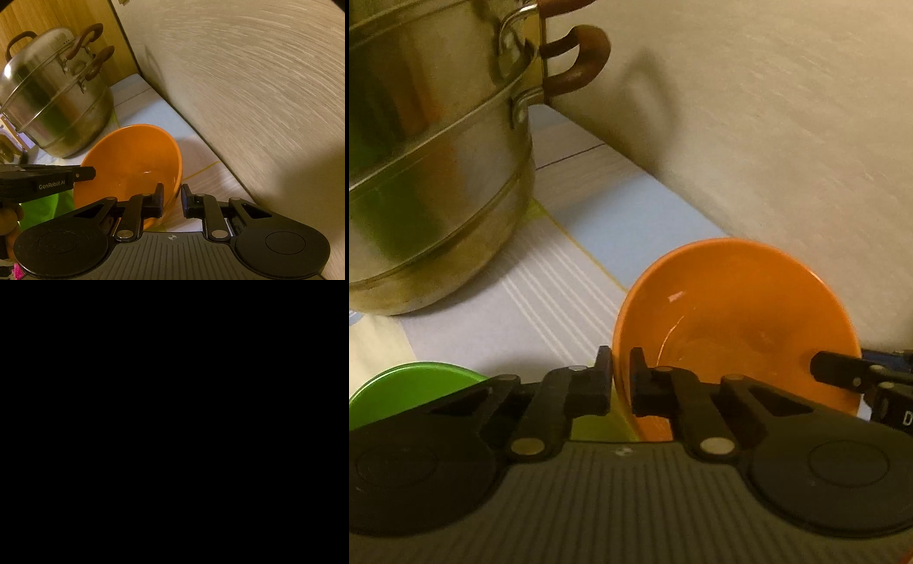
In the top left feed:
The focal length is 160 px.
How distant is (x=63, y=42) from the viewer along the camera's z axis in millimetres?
209

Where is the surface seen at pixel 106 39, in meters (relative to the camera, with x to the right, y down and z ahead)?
(-0.211, -0.359, 0.410)

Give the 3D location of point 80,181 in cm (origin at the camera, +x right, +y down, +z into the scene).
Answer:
(-11.1, 4.0, 17.3)

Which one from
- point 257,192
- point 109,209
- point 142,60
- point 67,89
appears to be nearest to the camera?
point 109,209

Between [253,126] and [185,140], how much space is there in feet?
0.53

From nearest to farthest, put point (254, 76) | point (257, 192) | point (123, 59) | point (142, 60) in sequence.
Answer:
point (254, 76), point (257, 192), point (142, 60), point (123, 59)

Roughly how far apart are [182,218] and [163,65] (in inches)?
10.57

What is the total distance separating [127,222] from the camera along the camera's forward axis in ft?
0.21

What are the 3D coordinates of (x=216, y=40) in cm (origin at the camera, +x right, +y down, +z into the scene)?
(3.9, -9.2, 11.1)

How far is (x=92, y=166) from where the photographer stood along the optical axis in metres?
0.20

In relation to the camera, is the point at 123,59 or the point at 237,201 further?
the point at 123,59

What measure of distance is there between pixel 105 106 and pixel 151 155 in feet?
0.74

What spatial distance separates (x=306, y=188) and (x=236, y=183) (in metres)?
0.12

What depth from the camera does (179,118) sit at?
0.32m

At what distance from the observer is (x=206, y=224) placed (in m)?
0.07

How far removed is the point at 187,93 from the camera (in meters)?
0.25

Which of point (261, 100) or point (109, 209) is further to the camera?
point (261, 100)

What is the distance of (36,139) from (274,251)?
0.43 m

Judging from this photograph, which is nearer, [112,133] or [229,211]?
[229,211]

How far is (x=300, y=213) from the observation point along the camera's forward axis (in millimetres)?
106

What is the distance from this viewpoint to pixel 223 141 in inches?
8.46

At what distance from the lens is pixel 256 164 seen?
157mm

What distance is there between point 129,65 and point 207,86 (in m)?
0.45
